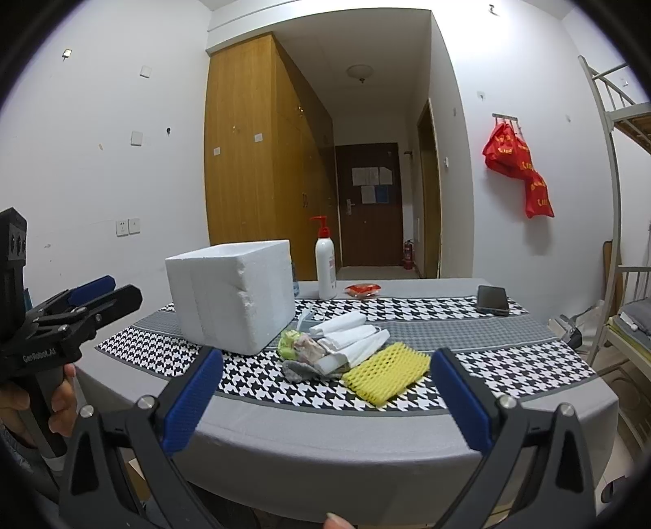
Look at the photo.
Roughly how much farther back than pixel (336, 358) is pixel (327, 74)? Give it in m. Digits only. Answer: 1.82
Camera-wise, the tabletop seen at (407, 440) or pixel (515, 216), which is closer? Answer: tabletop seen at (407, 440)
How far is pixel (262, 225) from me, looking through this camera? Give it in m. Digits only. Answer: 1.68
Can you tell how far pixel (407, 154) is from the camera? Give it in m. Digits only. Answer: 3.54
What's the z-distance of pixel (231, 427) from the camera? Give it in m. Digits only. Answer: 0.22
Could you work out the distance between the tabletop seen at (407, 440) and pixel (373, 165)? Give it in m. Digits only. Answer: 4.11
